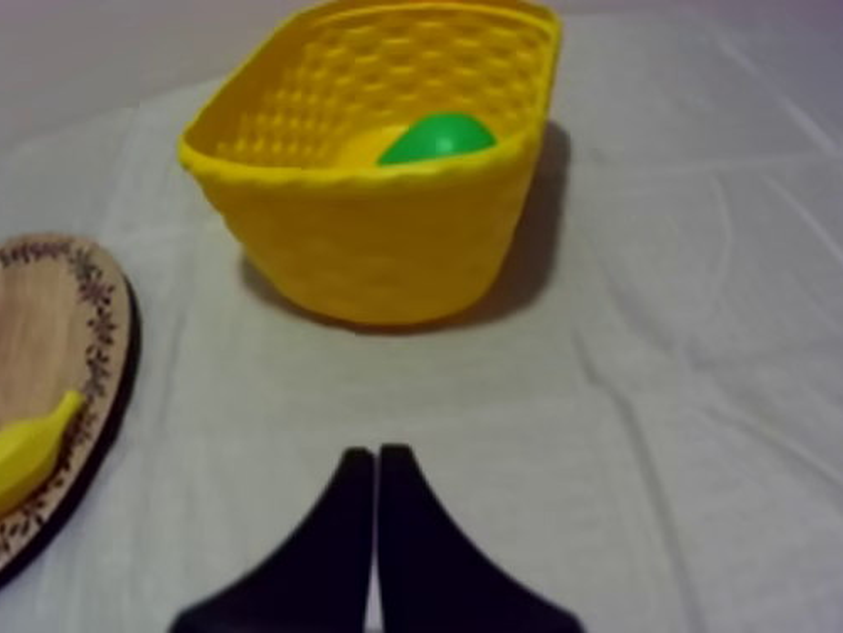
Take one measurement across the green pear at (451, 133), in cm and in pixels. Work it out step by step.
Physical span ≈ 5.5 cm
Edge pixels: (393, 143), (486, 128)
Span in the image = √((486 - 393)² + (143 - 128)²) = 94 px
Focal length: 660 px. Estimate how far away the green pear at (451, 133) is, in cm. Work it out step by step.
Distance from the camera = focal length · physical span / span in the image = 660 · 5.5 / 94 = 38.6 cm
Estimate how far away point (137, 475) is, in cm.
29.9
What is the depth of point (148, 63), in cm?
56.1
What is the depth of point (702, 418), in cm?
27.7
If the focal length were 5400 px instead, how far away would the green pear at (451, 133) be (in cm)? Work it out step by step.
Distance from the camera = focal length · physical span / span in the image = 5400 · 5.5 / 94 = 316.0 cm
